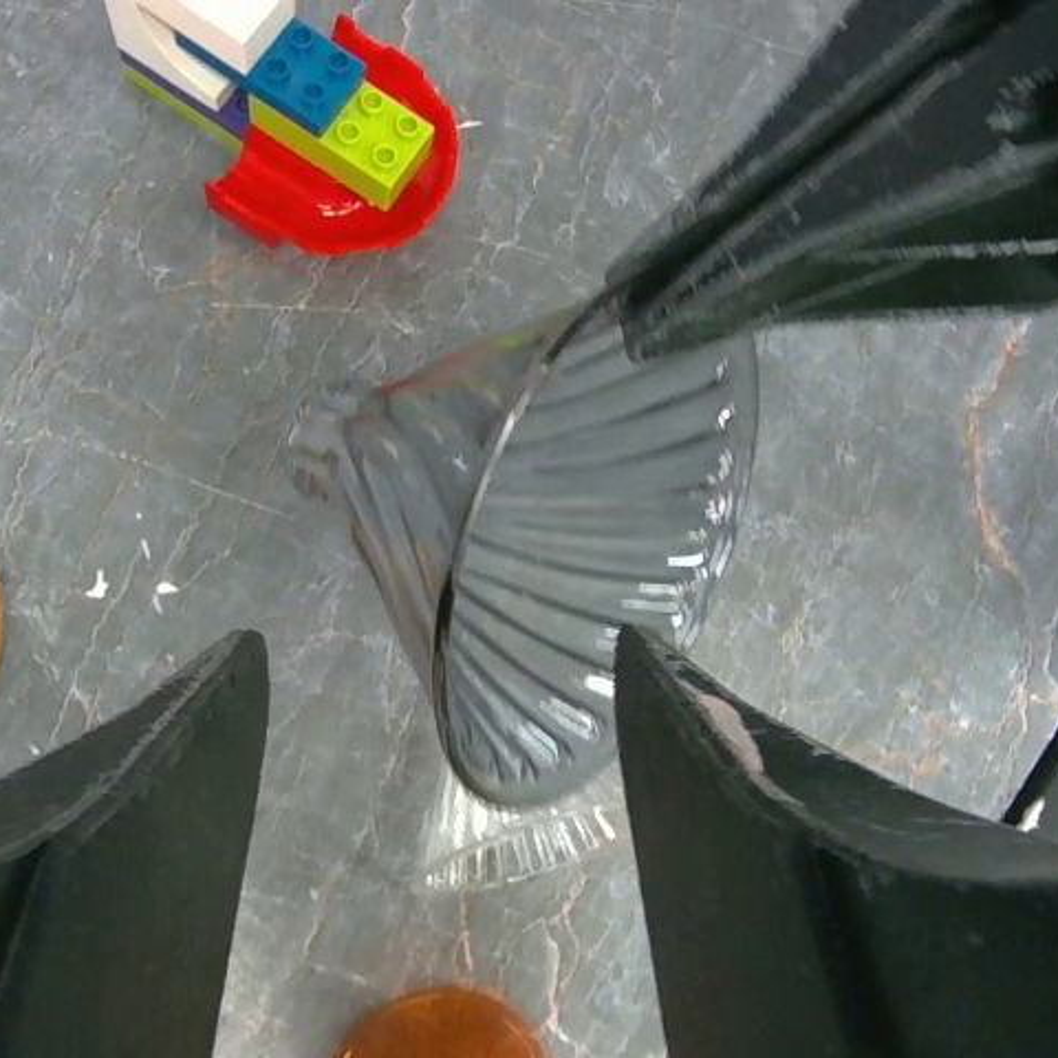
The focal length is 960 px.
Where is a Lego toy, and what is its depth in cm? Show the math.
Location: (373, 148)
Edges: (315, 163), (368, 85)
Apparent span = √((368 - 315)² + (163 - 85)²) = 94 px
Real span ≈ 3.5 cm
Distance = focal length · real span / apparent span = 960 · 3.5 / 94 = 35.7 cm
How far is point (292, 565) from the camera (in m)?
0.38
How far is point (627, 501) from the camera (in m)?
0.20
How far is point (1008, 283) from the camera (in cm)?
16.6
